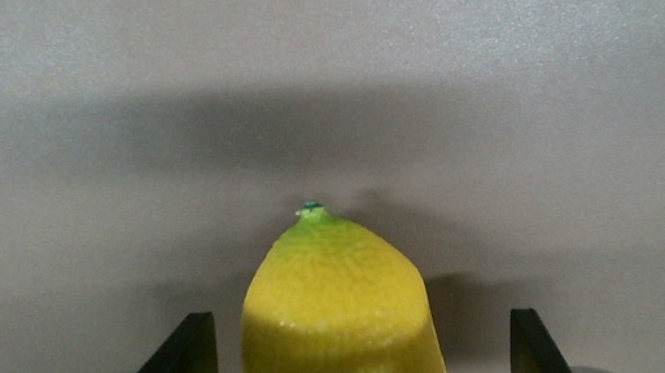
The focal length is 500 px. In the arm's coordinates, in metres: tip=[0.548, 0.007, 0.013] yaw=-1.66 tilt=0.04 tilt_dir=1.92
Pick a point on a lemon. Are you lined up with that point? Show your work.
Lemon: pixel (344, 359)
Where the gripper would land: (364, 318)
Error right in the image ≈ -0.001 m
Error up in the image ≈ 0.009 m, ignoring height (the point only appears below the landing spot because of the viewpoint)
Image right, in the arm's axes = (cos(yaw), sin(yaw)) = (cos(-1.66), sin(-1.66)) = (-0.089, -0.996)
Image up, in the arm's axes = (-sin(yaw), cos(yaw)) = (0.996, -0.089)
Move = error right × image right + error up × image up = -0.001 × (-0.089, -0.996) + 0.009 × (0.996, -0.089) = (0.009, 0.000) m
New position = tip + move = (0.548, 0.007) + (0.009, 0.000) = (0.557, 0.007) m
Length of the move = √(0.009² + 0.000²) = 0.009 m
Lined up (within 0.02 m)? 0.009 < 0.02, so yes
